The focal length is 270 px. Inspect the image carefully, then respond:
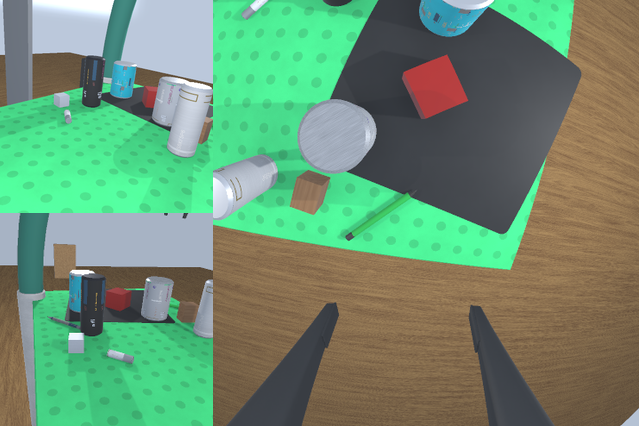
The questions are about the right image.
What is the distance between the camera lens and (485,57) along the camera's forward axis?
1.086 ft

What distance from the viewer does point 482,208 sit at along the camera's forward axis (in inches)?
15.96

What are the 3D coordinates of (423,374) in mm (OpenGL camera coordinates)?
(-14, -987, -1461)

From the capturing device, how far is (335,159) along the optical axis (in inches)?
9.83

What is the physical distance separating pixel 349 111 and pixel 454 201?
0.211 metres

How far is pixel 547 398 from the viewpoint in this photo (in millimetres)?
1813

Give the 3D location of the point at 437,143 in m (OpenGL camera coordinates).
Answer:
(0.016, 0.095, -0.365)

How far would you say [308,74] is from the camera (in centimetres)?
31.1

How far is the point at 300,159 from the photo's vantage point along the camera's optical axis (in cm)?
34.9

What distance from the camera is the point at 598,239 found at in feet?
4.222

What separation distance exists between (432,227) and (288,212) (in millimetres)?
219

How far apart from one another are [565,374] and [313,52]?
2.423 meters

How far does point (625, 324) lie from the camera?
162.6cm

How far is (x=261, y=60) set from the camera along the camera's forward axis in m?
0.292

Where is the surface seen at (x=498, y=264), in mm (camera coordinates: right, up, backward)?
(122, -88, -445)

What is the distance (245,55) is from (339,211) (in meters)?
0.280

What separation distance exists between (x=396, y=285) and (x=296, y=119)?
0.997m
